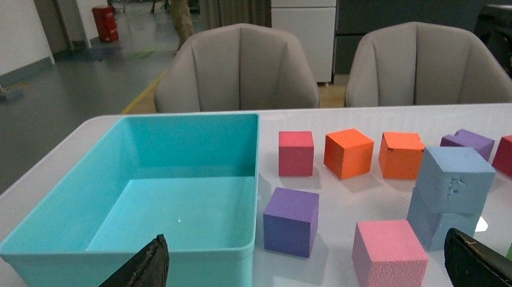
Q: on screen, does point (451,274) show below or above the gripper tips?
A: In the picture, point (451,274) is below the gripper tips.
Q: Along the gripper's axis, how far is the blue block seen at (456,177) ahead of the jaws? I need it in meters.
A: Roughly 0.242 m ahead of the tips.
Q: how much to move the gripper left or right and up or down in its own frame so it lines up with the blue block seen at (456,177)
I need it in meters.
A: Shift 0.206 m to the right and 0.137 m down.
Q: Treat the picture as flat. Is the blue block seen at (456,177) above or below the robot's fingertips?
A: The blue block seen at (456,177) appears above the robot's fingertips in the picture.
